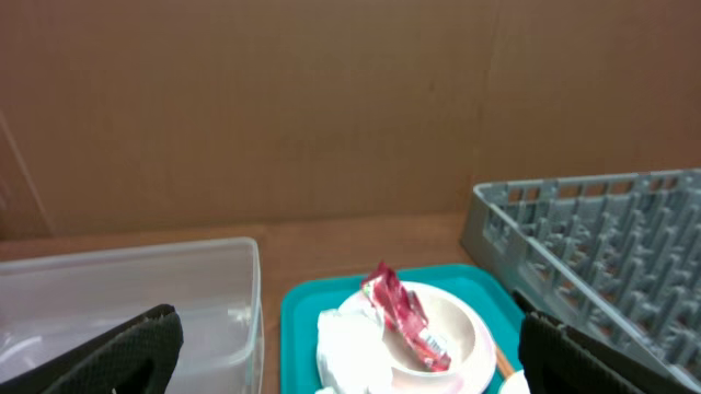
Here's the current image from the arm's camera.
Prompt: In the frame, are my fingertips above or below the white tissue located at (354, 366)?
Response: above

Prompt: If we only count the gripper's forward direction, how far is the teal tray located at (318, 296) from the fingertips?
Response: 31.5 centimeters

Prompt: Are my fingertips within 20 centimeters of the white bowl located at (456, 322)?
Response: no

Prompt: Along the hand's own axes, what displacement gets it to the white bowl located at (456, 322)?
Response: 12.2 centimeters right; 24.0 centimeters down; 23.7 centimeters forward

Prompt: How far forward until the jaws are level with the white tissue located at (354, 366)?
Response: 16.3 centimeters

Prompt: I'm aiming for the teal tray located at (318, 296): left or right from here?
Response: left

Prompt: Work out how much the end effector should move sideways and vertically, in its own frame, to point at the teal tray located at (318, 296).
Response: 4.7 centimeters left; 26.9 centimeters down

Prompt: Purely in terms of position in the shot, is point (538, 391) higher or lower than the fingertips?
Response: lower

